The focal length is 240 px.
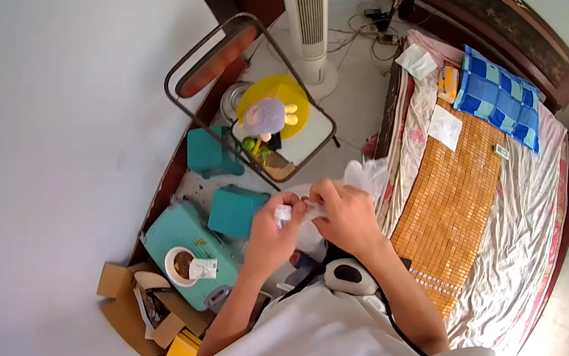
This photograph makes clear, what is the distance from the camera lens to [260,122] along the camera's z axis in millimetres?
933

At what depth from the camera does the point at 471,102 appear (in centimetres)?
87.0

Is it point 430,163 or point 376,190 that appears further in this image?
point 430,163

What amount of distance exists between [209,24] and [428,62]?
1036 mm

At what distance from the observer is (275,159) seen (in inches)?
40.02

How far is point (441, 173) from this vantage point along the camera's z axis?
91.2 centimetres

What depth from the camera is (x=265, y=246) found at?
1.022 feet

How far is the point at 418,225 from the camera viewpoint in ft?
2.962

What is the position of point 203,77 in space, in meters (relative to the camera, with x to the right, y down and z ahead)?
(-0.282, -0.355, 0.765)

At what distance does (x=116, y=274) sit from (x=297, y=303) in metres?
1.332

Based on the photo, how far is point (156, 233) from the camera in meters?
1.246

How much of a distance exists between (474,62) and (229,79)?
1.510 m

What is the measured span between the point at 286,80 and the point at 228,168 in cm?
59.6

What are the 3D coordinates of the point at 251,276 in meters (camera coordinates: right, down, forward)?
(-0.045, 0.136, 0.312)

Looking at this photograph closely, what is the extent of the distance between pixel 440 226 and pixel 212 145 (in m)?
1.188

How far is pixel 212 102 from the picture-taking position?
4.753 feet

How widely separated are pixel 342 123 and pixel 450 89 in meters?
0.681

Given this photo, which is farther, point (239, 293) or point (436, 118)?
point (436, 118)

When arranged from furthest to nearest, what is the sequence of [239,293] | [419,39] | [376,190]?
[419,39]
[376,190]
[239,293]

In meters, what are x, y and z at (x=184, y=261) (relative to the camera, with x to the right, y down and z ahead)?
(-0.552, 0.460, 1.196)

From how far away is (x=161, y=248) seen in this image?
3.936ft

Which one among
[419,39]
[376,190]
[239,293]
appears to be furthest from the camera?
[419,39]
